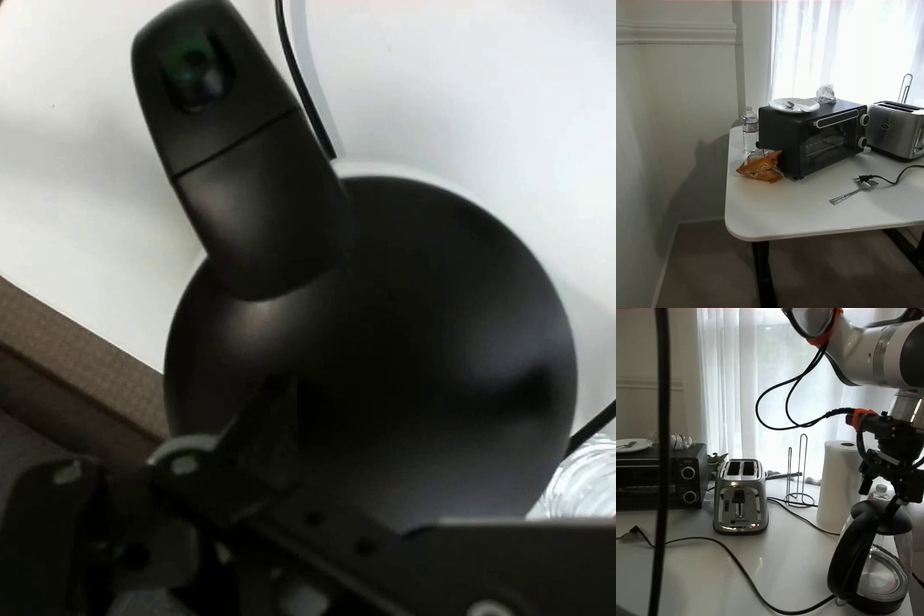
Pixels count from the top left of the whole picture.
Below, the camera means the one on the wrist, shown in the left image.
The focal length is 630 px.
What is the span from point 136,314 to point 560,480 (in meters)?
0.260

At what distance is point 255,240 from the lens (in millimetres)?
159

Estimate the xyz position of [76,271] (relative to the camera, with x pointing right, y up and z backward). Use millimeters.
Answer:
(-136, 21, -376)

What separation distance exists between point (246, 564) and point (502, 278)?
0.098m

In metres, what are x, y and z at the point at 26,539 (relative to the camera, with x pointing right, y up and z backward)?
(-0.041, -0.034, -0.093)

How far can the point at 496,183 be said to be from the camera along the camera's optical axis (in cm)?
35.9

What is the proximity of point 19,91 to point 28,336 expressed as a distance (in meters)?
0.891

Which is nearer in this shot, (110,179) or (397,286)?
(397,286)

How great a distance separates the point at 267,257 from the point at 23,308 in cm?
112.2

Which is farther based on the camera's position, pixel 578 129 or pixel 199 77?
pixel 578 129

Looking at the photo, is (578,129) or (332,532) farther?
(578,129)

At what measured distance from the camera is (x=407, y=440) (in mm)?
163

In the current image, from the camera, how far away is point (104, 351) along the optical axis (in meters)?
1.160

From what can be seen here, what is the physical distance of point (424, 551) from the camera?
79mm

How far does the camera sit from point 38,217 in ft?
1.228

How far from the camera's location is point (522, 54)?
1.147 feet

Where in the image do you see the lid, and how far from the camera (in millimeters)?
(436, 334), 159 millimeters

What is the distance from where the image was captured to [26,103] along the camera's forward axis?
365 millimetres
